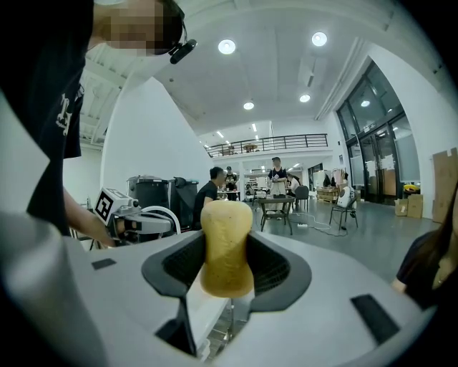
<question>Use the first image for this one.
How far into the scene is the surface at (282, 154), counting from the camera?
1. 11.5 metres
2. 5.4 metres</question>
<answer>2</answer>
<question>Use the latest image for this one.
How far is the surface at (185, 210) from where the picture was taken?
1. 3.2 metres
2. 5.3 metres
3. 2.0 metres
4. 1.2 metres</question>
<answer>3</answer>
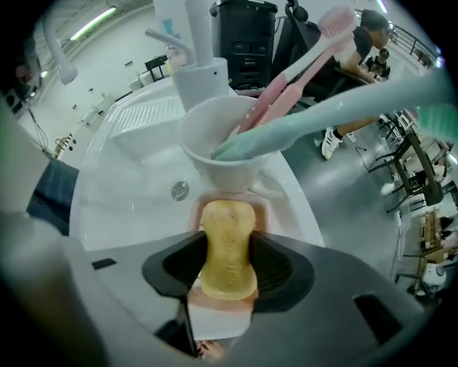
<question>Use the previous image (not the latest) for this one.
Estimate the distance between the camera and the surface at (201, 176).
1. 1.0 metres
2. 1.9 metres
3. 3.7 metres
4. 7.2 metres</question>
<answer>3</answer>
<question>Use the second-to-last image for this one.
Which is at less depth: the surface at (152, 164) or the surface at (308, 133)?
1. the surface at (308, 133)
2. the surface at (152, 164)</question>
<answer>2</answer>
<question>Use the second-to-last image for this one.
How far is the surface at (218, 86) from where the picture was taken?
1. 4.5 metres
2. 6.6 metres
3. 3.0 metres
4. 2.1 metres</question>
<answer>1</answer>
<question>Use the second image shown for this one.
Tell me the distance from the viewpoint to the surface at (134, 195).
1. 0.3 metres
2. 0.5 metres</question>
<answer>1</answer>
